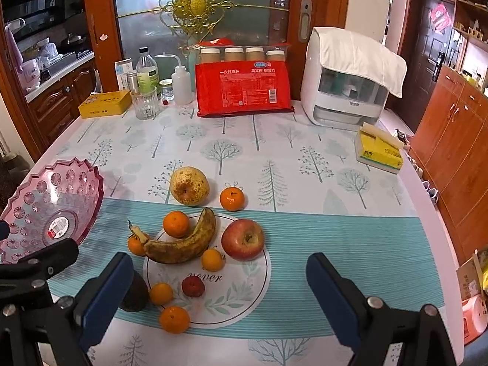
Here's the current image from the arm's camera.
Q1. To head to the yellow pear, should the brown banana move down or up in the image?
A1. up

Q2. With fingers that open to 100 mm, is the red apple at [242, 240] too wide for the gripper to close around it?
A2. no

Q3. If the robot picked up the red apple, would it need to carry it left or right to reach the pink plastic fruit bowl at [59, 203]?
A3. left

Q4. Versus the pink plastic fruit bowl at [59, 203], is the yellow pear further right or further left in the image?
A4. right

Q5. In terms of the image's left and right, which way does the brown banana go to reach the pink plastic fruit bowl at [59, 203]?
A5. left

